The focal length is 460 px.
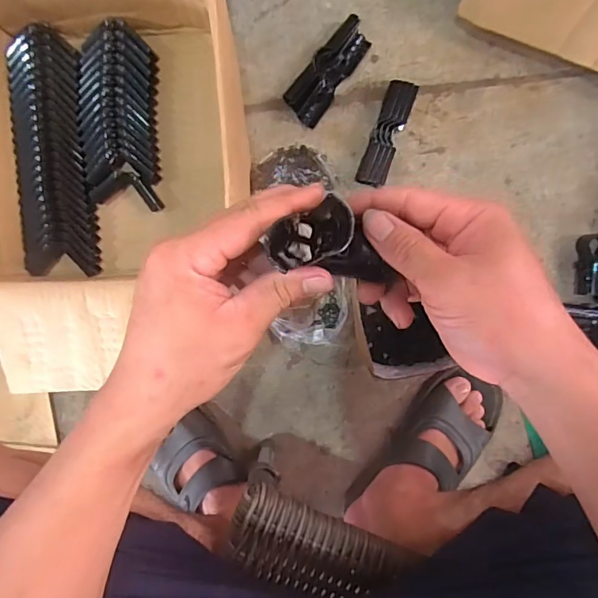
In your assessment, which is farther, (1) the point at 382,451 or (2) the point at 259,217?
(1) the point at 382,451

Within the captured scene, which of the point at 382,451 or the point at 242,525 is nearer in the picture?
the point at 242,525

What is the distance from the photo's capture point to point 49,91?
59.2cm

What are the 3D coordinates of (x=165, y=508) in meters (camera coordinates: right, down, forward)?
(-0.129, 0.202, 0.441)

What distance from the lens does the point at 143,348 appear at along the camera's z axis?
0.246 meters

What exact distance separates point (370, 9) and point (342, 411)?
549 millimetres

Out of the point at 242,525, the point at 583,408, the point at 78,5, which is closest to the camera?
the point at 583,408

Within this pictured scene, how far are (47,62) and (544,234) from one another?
2.266ft

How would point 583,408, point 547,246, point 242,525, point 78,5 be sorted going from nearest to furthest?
point 583,408, point 242,525, point 78,5, point 547,246

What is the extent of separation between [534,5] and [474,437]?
1.769 feet

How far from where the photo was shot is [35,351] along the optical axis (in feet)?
1.732

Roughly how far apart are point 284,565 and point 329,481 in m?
0.208

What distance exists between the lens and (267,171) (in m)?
0.616

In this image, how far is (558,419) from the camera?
0.253 m

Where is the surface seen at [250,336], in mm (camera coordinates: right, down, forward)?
(-27, 21, 256)

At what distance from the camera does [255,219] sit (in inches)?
9.92

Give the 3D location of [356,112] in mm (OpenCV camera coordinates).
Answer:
(77, -252, 629)

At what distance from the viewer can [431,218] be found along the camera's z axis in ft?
0.900

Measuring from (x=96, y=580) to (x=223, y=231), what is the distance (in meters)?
0.216

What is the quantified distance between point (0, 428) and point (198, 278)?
0.589 m

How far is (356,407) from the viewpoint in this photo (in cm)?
65.6

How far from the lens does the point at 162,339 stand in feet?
0.788
